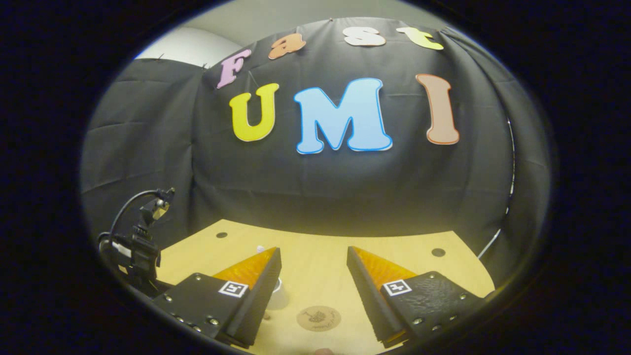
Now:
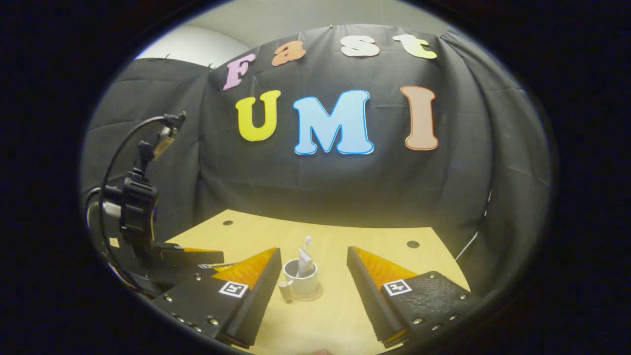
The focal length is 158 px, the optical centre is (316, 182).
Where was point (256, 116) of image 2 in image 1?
[251, 113]
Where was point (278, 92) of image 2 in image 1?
[276, 86]
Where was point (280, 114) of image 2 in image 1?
[279, 109]
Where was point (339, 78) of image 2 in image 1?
[345, 67]
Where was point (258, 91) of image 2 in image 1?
[253, 86]
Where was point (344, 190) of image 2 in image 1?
[358, 194]
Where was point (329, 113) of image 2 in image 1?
[337, 104]
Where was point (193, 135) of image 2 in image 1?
[186, 139]
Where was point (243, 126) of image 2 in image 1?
[237, 125]
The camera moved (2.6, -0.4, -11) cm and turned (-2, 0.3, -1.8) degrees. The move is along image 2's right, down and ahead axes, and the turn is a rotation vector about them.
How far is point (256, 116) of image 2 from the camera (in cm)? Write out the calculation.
Same point in image 1: (251, 113)
Lens distortion: too large to triangulate
Depth ≈ 75.2 cm
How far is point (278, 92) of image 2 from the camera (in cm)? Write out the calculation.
Same point in image 1: (276, 86)
Lens distortion: too large to triangulate
Depth ≈ 68.1 cm
